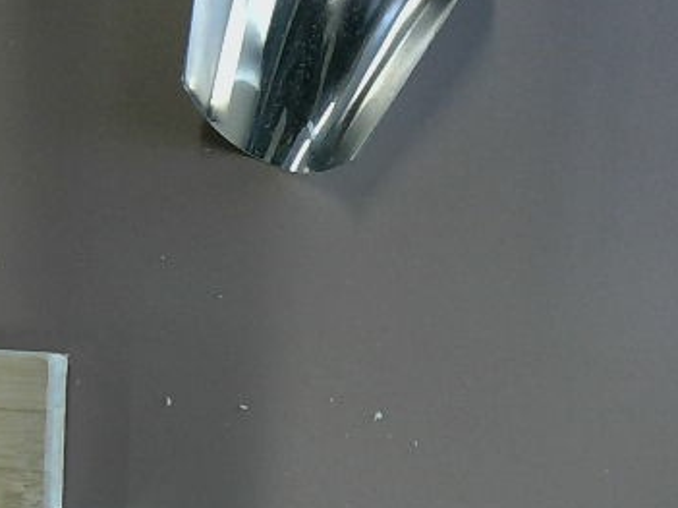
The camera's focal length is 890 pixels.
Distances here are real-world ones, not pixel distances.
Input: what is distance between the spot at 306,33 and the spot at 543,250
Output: 4.6 inches
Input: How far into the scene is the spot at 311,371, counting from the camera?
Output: 13.3 inches
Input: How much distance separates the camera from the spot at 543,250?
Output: 13.1 inches
